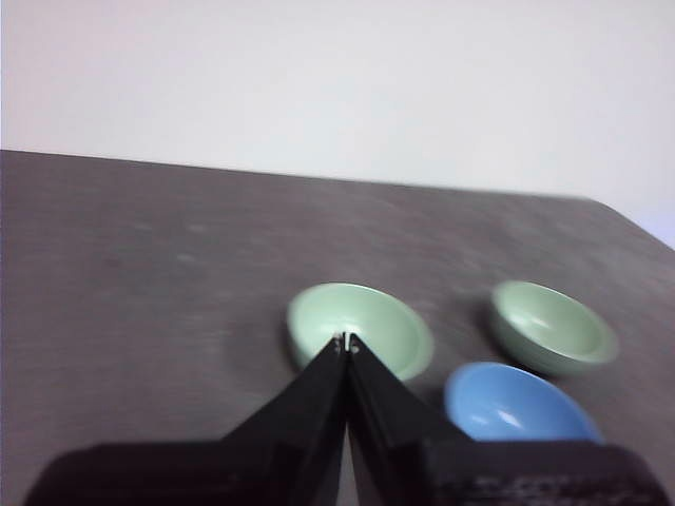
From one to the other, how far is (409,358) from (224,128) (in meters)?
0.504

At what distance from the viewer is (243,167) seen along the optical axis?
2.725 feet

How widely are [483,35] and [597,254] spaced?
45.5cm

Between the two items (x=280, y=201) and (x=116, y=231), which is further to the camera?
(x=280, y=201)

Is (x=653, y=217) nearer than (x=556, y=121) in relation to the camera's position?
No

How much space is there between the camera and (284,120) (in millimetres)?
807

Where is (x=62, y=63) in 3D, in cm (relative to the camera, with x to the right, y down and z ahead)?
(-38.6, -26.0, 65.7)

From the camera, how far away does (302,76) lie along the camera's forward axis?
77.4cm

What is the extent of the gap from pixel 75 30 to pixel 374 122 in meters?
0.475

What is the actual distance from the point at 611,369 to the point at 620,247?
0.450 meters

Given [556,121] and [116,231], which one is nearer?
[116,231]

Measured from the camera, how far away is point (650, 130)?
1.087 m

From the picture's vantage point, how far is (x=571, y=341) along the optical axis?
1.982ft

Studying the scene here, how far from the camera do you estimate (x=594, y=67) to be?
3.093 feet

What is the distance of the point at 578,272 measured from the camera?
824mm

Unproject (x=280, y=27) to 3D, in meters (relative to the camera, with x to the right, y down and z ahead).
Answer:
(-0.098, -0.339, 0.721)

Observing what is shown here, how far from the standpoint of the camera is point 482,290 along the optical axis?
0.698 metres

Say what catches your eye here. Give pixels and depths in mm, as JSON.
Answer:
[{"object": "blue bowl", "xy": [517, 401], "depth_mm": 479}]
